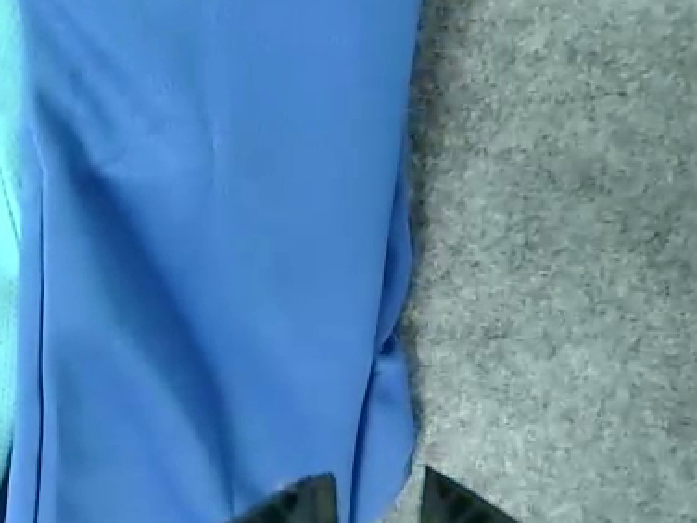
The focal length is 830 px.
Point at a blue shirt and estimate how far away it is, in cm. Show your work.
Pixel: (215, 255)
Edges: (20, 311), (396, 322)
Size in pixels = √((396 - 20)² + (322 - 311)²) = 376 px
Real size ≈ 8.9 cm
Depth = focal length · real size / size in pixels = 830 · 8.9 / 376 = 19.6 cm
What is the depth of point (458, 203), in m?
0.231
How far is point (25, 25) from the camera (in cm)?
16.1
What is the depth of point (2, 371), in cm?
17.9
